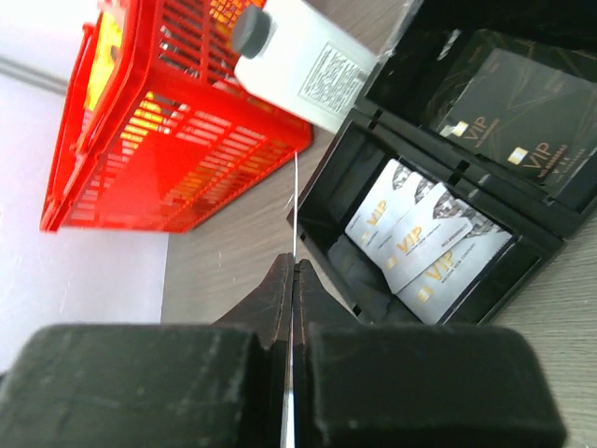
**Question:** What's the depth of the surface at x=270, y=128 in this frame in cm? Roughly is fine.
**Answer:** 41 cm

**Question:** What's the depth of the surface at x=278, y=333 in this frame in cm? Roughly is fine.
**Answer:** 8 cm

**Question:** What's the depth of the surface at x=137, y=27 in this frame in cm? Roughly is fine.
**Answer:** 30 cm

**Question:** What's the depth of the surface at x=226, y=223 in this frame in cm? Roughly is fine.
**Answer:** 60 cm

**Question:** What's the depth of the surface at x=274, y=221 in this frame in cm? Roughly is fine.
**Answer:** 50 cm

